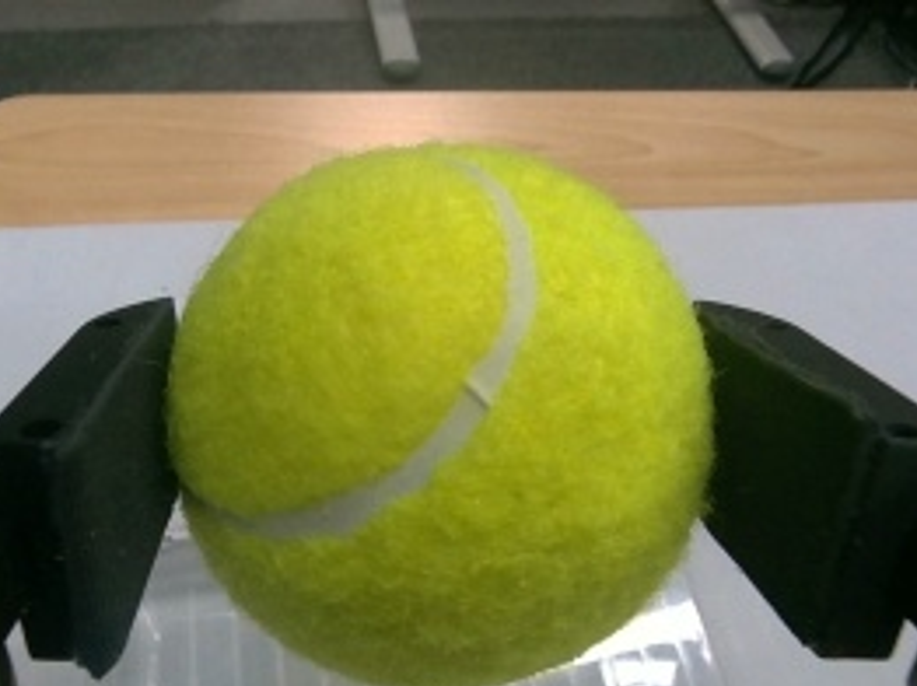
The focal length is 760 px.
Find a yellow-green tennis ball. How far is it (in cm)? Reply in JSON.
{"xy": [439, 407], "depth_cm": 7.8}
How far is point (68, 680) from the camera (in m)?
0.17
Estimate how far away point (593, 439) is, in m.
0.08
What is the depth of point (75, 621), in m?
0.08
